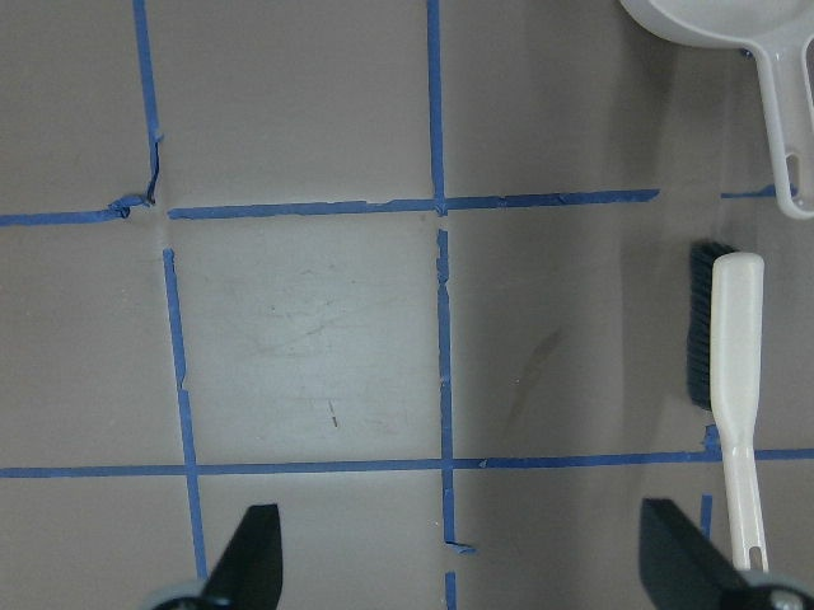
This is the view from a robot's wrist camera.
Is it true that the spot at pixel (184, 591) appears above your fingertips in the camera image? no
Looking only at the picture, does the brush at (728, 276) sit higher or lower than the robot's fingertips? higher
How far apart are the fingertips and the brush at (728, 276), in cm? 38.2 centimeters
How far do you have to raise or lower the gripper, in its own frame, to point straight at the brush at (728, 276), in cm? up 4.8 centimeters
